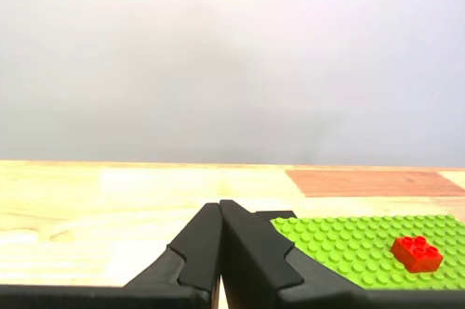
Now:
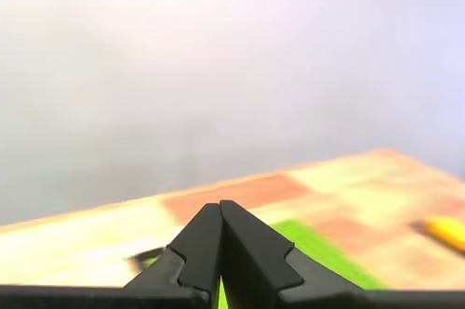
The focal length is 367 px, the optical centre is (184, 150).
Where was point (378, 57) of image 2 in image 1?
out of view
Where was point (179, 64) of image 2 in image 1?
[312, 49]
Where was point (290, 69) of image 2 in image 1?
[442, 69]
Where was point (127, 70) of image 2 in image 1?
[257, 49]
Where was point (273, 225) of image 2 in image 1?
[418, 216]
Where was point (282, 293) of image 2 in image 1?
on the gripper
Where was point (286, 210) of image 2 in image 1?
[435, 205]
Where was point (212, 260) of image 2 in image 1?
on the gripper
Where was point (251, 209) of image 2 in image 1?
[390, 196]
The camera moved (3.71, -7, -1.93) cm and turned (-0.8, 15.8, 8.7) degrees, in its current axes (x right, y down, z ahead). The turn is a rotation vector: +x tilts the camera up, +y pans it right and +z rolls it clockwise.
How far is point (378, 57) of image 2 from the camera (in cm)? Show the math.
Same point in image 1: out of view, so can't triangulate
Depth by eye ≈ 146.2 cm
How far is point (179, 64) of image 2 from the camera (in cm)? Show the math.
Same point in image 1: (312, 49)
Lens distortion: small
With the camera's turn undone = (312, 49) rotated by (0.8, -15.8, -8.7) degrees = (191, 39)
Parallax in y = 39 - 64 = -25 px
Pixels from centre = 39 - 150 = -111 px
Depth = (focal length · move down - pixels from centre · move ahead) / parallax = (367 · (-7) - (-111) · (-1.93)) / (-25) = (-2569 - 214.23) / (-25) = -2783.23 / (-25) = 111.3 cm
